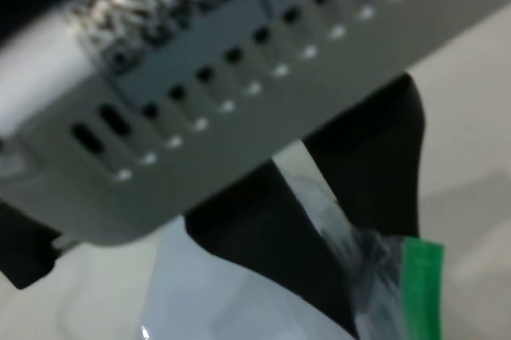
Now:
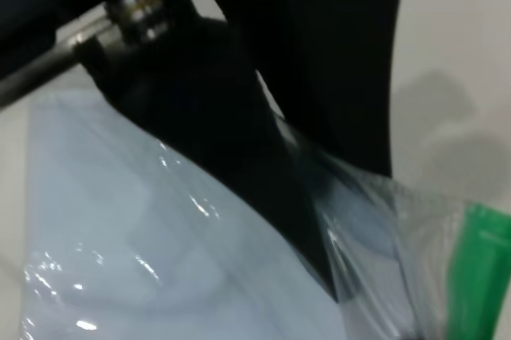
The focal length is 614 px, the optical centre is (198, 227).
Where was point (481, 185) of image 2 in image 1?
out of view
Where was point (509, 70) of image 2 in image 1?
out of view
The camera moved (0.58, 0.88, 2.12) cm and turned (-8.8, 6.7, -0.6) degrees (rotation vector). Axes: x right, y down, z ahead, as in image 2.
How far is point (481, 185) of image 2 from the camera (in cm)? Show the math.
Same point in image 1: out of view, so can't triangulate
Depth by eye ≈ 24.9 cm
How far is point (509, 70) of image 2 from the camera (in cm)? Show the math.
Same point in image 1: out of view, so can't triangulate
Depth by eye ≈ 25.5 cm
